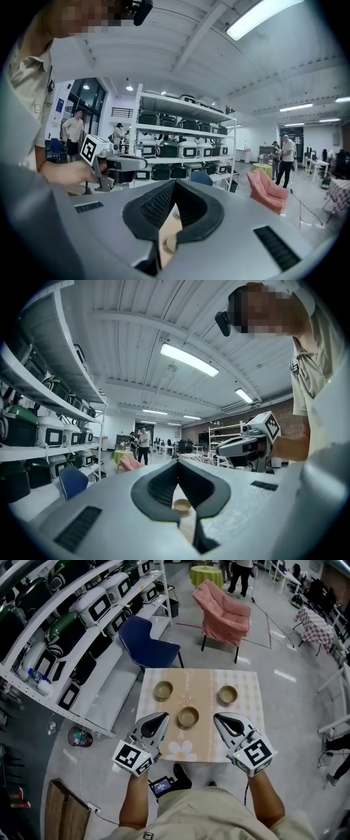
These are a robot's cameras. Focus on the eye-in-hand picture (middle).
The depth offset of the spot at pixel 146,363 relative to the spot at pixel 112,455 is -180 cm.
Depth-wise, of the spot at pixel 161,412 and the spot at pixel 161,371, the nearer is the spot at pixel 161,371.
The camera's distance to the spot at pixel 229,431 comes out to 401 cm.
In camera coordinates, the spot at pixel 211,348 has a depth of 113 cm.
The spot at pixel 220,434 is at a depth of 444 cm.
